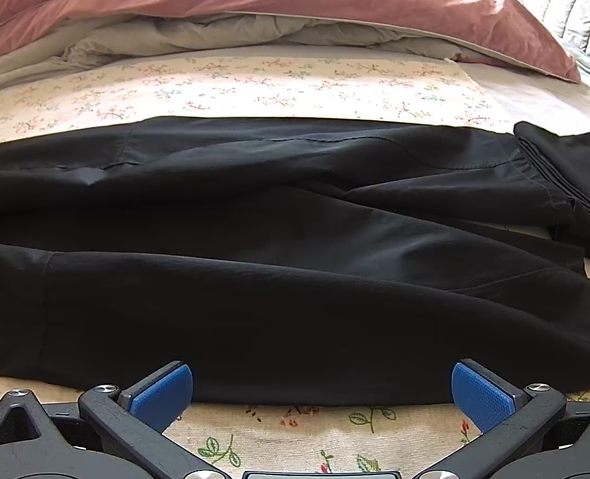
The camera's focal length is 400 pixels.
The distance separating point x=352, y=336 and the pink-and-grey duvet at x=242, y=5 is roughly 70 centimeters.
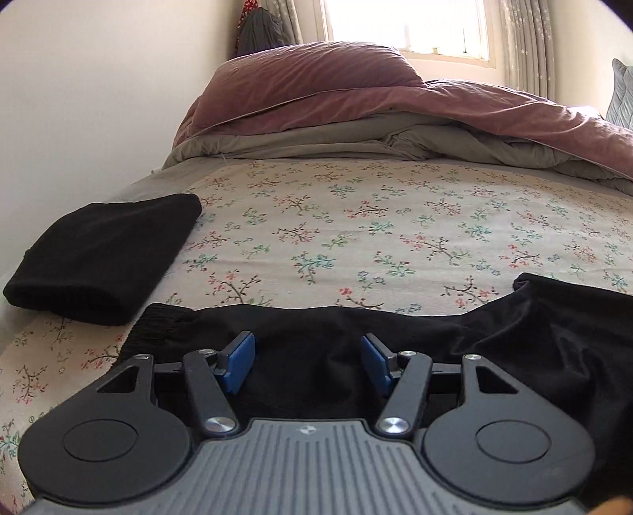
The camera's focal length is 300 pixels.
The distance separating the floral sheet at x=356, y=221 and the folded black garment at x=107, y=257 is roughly 30 centimeters.
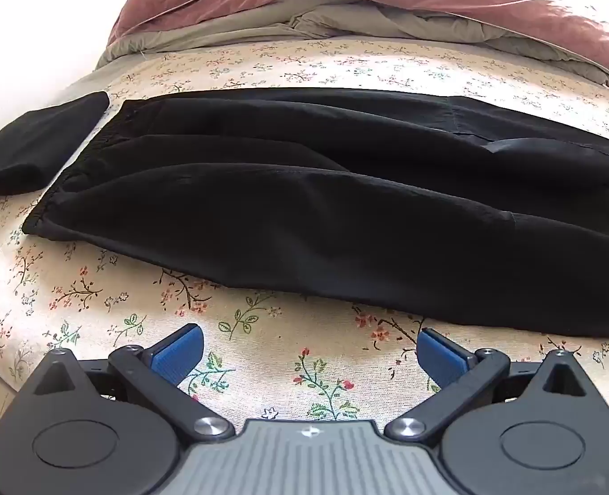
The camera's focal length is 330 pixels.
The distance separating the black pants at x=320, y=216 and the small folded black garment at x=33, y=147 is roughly 45 centimeters.
